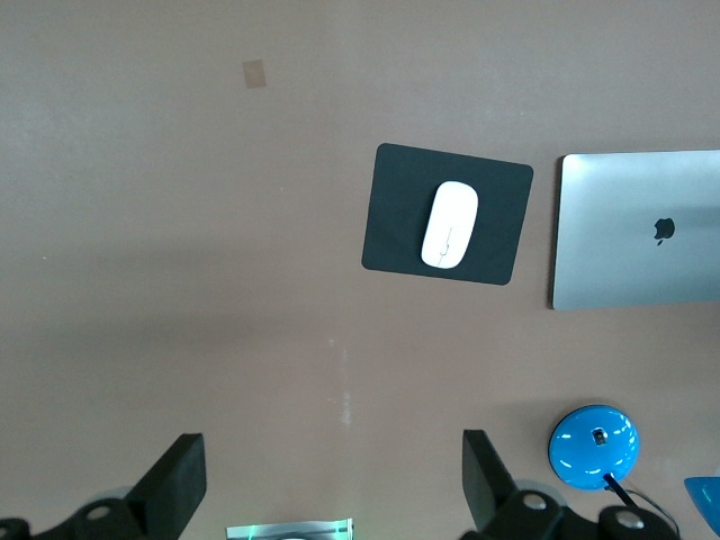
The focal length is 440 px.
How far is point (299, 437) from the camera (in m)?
0.631
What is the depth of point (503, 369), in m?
0.630
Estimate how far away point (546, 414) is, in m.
0.655
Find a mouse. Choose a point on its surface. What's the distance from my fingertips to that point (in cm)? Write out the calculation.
Where the fingertips would meet: pixel (336, 439), depth ≈ 16.4 cm
Mouse: pixel (453, 213), depth ≈ 55.3 cm
Ahead = object depth − fingertip depth = 55.3 − 16.4 = 38.9 cm
Right of the fingertips ≈ 12.5 cm
Down from the fingertips ≈ -14.0 cm
Straight-line distance = √(ahead² + right² + down²) = √(38.9² + 12.5² + (-14.0)²) = 43.2 cm
